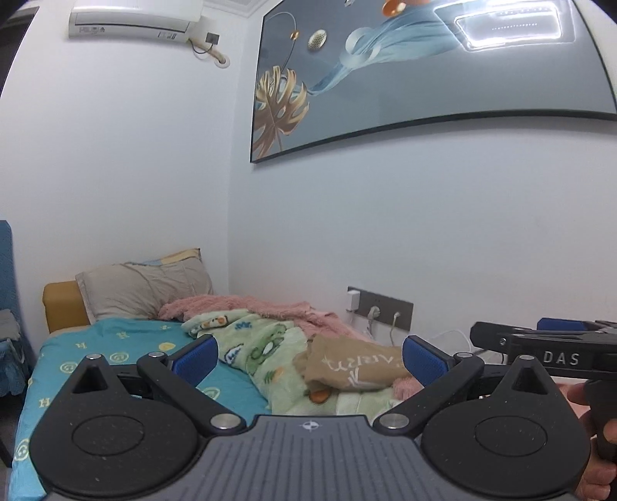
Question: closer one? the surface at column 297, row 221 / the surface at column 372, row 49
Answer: The surface at column 372, row 49

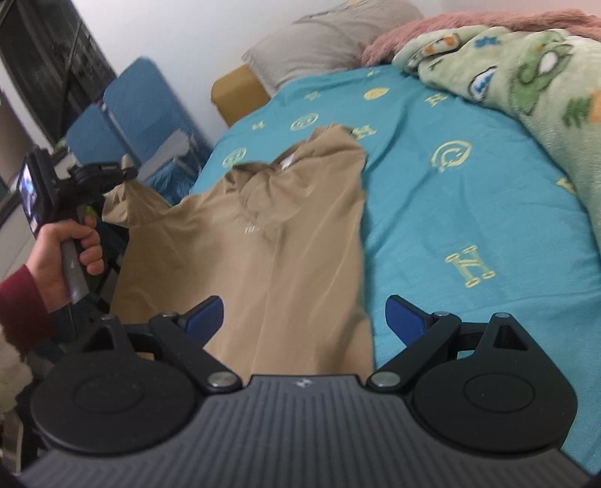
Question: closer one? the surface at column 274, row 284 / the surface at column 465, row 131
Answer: The surface at column 274, row 284

